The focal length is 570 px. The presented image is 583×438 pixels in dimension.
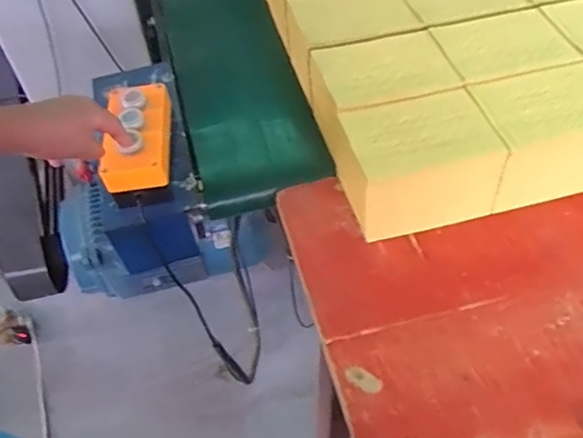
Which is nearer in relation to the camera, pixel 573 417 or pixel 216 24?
pixel 573 417

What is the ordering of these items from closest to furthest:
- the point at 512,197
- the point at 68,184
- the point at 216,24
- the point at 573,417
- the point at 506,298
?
the point at 573,417
the point at 506,298
the point at 512,197
the point at 216,24
the point at 68,184

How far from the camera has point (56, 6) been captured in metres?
1.05

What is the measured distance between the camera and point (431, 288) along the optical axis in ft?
2.07

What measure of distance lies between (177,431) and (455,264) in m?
0.96

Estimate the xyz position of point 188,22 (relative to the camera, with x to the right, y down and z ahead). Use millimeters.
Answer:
(-177, -337, 983)

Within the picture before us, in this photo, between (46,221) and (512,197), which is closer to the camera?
(512,197)

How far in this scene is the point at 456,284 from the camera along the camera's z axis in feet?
2.06

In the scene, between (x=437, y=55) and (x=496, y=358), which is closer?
(x=496, y=358)

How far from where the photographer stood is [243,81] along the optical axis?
3.315 feet

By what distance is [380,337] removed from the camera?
60.3 centimetres

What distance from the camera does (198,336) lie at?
1.48 m

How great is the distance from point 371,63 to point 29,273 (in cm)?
100.1

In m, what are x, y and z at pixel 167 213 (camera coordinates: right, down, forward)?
(-0.148, -0.007, 0.685)

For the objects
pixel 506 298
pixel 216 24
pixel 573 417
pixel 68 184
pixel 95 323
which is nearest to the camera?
pixel 573 417

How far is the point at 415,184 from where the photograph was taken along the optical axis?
0.63 metres

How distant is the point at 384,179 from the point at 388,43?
0.21m

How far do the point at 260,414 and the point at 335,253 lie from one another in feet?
2.69

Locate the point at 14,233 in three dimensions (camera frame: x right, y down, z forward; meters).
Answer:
(-0.661, 0.034, 1.369)

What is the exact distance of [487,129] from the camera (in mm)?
647

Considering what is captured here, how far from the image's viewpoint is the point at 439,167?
0.62 m

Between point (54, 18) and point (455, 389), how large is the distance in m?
0.97

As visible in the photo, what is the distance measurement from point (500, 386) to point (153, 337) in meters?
1.10
